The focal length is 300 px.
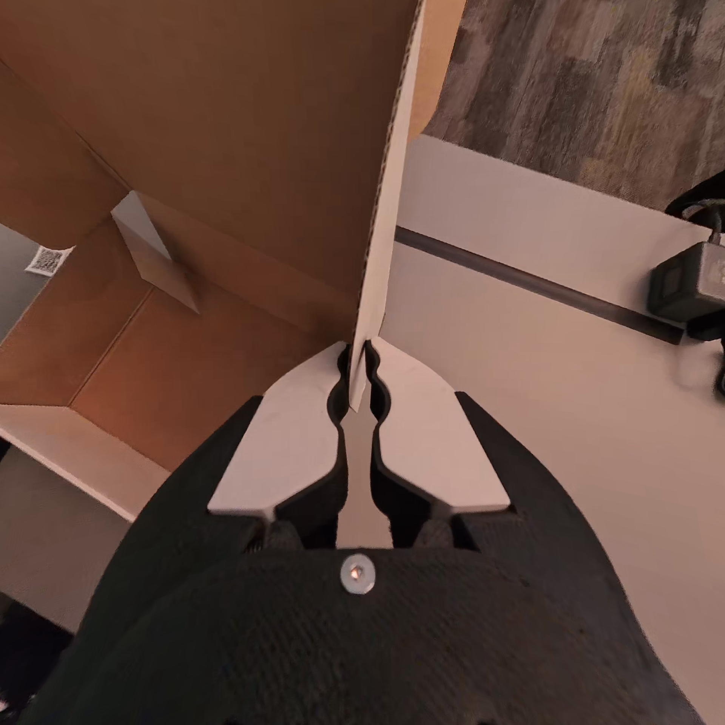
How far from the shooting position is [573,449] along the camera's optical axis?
359 mm

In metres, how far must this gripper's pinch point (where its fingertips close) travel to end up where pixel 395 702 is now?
0.12

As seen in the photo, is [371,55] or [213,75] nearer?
[371,55]

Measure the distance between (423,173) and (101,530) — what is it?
61.7cm

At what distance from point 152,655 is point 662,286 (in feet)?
1.77

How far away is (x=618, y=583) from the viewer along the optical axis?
5.2 centimetres

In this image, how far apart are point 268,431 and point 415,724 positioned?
61 millimetres

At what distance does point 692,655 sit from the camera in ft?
1.03

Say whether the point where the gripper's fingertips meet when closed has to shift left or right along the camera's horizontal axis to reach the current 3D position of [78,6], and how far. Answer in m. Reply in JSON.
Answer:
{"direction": "left", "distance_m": 0.130}

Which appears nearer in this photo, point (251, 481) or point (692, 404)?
point (251, 481)

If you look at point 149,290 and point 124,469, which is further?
point 149,290

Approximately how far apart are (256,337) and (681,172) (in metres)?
1.83

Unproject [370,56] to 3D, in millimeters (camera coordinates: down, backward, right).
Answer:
(-101, -101, 3)

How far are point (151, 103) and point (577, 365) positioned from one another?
1.533 ft

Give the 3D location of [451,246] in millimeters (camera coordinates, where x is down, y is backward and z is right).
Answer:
(-159, -416, 121)

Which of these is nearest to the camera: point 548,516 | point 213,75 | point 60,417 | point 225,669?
point 225,669

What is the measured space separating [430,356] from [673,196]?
157.4 cm

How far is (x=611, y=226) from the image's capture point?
0.42 metres

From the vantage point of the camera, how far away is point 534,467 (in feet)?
0.23

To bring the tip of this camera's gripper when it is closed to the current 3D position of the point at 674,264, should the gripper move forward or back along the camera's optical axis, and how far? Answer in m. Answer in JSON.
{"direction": "forward", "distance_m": 0.224}

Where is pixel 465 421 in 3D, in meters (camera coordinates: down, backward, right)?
(0.016, -0.085, 0.029)

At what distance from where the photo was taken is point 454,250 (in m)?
0.41

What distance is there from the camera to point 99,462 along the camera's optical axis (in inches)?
11.79

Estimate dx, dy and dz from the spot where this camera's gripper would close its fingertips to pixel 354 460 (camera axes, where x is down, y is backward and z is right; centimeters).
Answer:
(12.5, -21.8, -0.9)

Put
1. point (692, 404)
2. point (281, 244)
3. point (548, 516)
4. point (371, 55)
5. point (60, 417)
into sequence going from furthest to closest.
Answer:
point (692, 404) → point (60, 417) → point (281, 244) → point (371, 55) → point (548, 516)

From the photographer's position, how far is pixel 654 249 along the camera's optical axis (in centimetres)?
40.9

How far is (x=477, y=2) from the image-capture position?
1465mm
